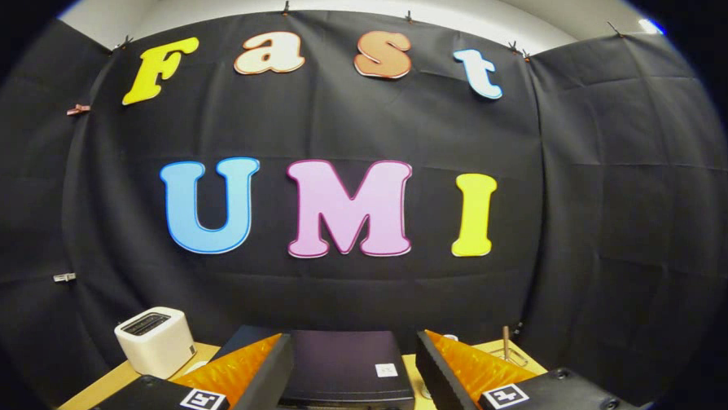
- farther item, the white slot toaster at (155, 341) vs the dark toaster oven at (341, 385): The white slot toaster.
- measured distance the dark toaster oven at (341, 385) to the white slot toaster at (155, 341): 43.5 cm.
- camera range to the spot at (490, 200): 82.0 cm.
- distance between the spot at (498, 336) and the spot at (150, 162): 143.4 cm.
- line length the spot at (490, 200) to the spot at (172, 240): 103.1 cm.
